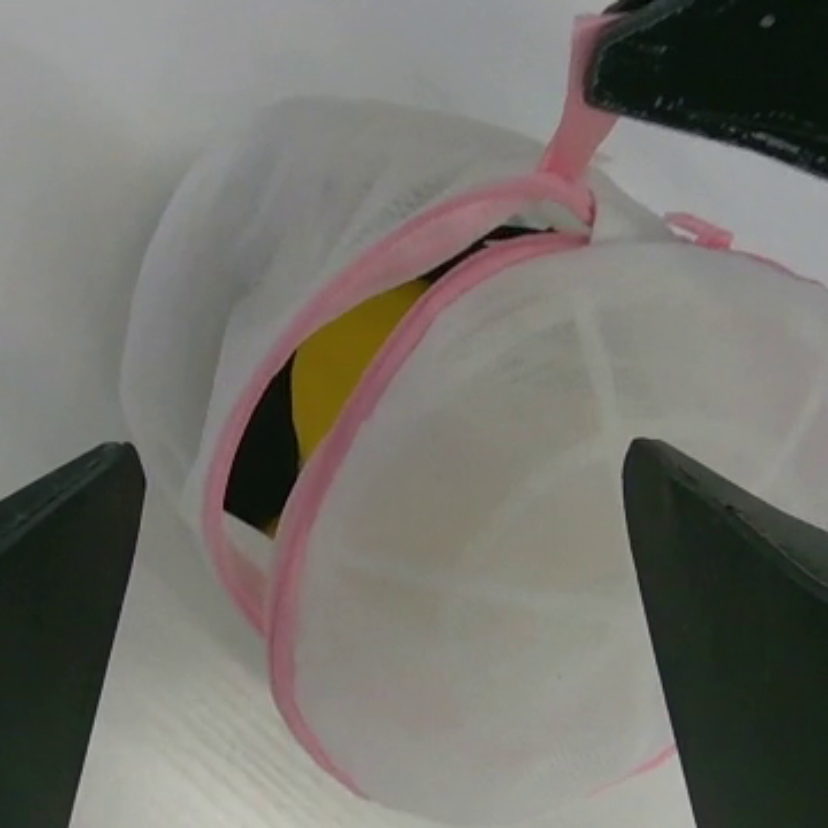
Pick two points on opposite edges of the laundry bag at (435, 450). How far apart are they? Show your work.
True span: about 13.7 cm
Endpoints: (217, 572), (773, 262)
Span in pixels = sqrt((773 - 217)^2 + (572 - 262)^2) = 637 px
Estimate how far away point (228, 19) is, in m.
0.329
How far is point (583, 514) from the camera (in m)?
0.184
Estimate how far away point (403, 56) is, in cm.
34.8
